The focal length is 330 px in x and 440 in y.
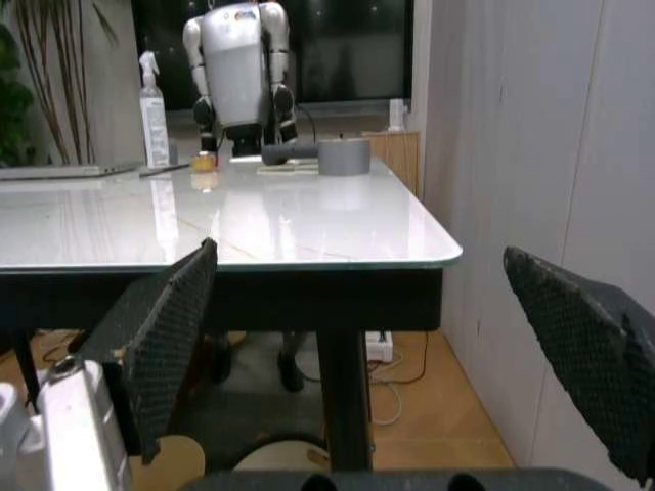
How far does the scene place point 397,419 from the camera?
50.28 inches

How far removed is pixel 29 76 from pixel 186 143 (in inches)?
48.09

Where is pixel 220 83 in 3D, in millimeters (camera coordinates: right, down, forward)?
(-338, -388, 1055)

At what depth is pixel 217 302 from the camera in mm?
248

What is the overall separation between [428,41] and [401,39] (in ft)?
0.578

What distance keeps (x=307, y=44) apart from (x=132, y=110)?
1.466 metres

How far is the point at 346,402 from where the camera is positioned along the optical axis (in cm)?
32.5

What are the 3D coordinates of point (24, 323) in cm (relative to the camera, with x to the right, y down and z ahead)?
(-24.6, 4.8, 26.6)

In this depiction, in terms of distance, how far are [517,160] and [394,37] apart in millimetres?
1454

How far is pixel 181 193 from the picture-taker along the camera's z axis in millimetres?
512

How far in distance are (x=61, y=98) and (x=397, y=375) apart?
111.07 inches

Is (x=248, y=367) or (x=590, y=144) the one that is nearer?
(x=590, y=144)

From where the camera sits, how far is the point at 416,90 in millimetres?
2306

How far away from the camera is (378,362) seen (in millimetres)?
1583

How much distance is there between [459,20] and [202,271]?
1.791m

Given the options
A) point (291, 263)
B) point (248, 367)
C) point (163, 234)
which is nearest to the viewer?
point (291, 263)

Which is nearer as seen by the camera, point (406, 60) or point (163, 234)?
point (163, 234)

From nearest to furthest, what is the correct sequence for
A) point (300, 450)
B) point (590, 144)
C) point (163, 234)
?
point (163, 234) → point (300, 450) → point (590, 144)

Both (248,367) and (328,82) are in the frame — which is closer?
(248,367)

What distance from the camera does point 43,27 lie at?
2.290 metres

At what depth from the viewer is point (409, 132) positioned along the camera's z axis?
222.5 cm

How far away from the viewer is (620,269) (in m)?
0.707

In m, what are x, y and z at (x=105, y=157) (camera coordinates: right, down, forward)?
(-1.774, -0.531, 2.636)
